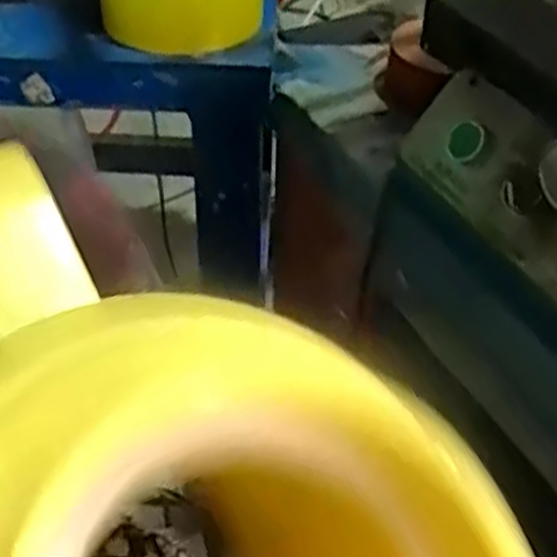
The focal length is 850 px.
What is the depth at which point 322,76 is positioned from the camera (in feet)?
2.532

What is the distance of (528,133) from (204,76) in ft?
0.791

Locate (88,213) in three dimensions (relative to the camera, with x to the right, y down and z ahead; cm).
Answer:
(-5.8, -2.0, 25.8)

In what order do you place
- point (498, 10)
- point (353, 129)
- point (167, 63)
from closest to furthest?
1. point (498, 10)
2. point (167, 63)
3. point (353, 129)

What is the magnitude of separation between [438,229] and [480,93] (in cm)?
9.8

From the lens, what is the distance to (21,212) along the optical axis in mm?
213

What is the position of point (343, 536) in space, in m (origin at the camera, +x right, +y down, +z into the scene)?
(0.010, 0.038, 0.126)

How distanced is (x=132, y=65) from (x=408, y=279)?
0.856ft

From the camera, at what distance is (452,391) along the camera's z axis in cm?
74.2

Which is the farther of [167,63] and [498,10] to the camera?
[167,63]

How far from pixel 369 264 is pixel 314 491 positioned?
22.53 inches

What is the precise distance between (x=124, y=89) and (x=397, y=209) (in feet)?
0.733

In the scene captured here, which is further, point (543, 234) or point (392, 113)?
point (392, 113)

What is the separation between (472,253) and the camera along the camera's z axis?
0.586 m

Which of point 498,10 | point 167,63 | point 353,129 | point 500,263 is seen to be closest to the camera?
point 498,10

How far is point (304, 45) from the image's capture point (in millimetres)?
805

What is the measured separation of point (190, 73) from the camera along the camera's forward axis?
0.633 m

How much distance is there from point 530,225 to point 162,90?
291 millimetres

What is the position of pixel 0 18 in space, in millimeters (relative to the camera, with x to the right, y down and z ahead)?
(-216, -203, 659)

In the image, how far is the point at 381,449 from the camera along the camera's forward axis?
0.118 meters

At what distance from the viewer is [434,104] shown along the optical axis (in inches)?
24.47

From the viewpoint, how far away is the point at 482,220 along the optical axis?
0.562 metres

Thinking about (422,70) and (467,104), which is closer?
(467,104)
